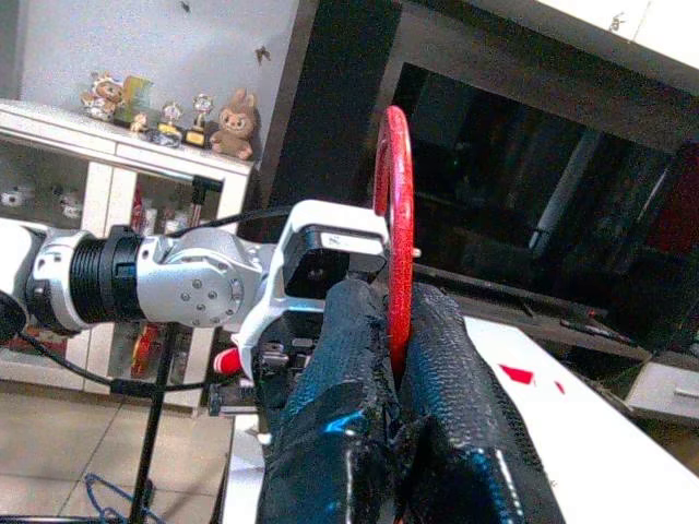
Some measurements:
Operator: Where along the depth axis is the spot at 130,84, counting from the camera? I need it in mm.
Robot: It's roughly 1245 mm from the lens.
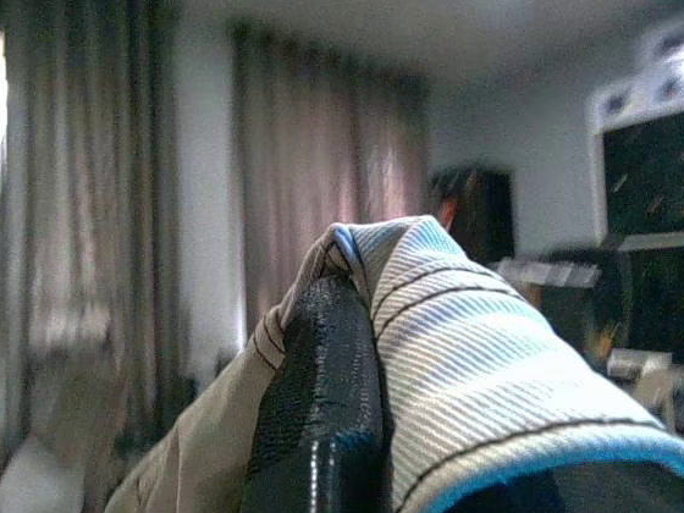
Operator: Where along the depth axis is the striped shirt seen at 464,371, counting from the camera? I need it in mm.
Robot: It's roughly 62 mm from the lens.
